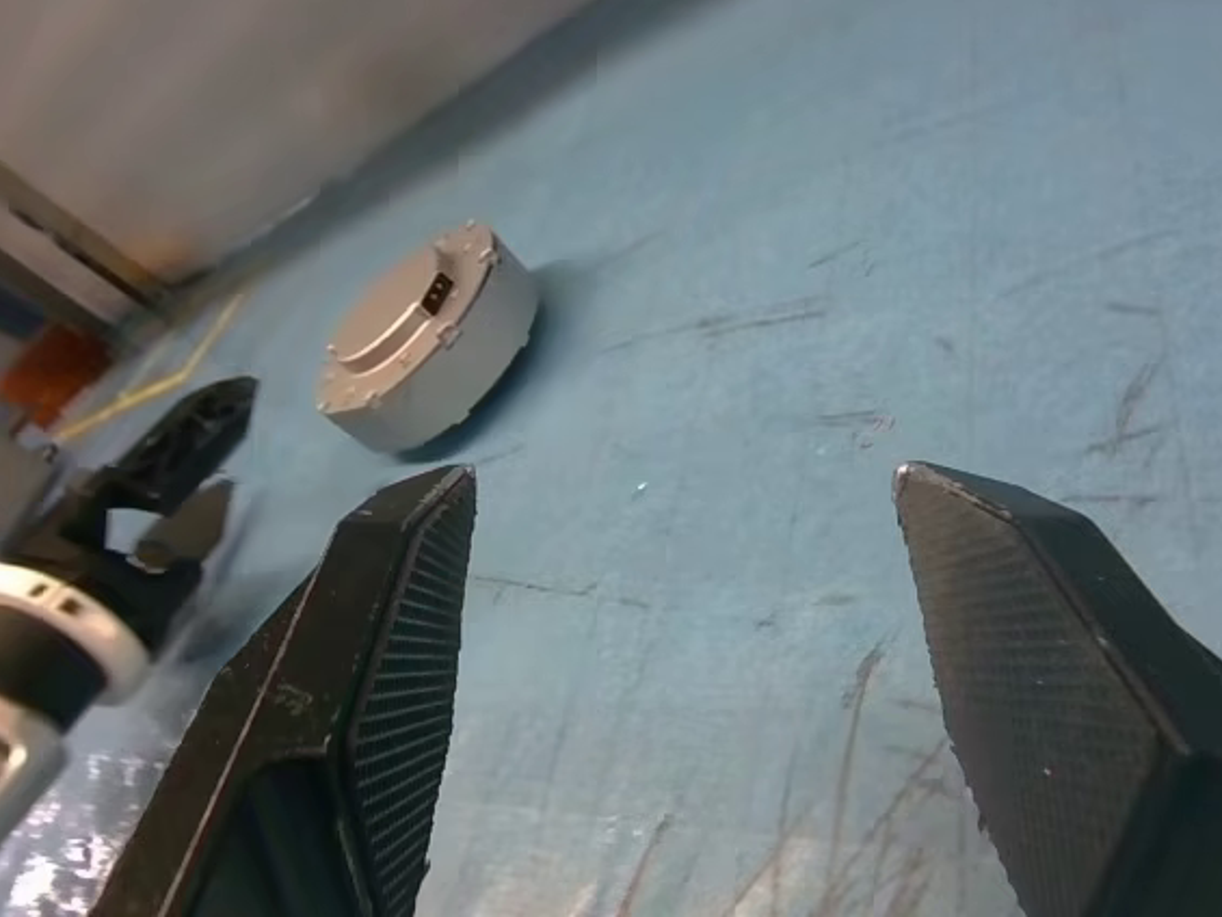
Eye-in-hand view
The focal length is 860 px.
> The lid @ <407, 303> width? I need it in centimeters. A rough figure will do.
9 cm
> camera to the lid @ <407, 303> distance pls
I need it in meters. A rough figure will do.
0.30 m
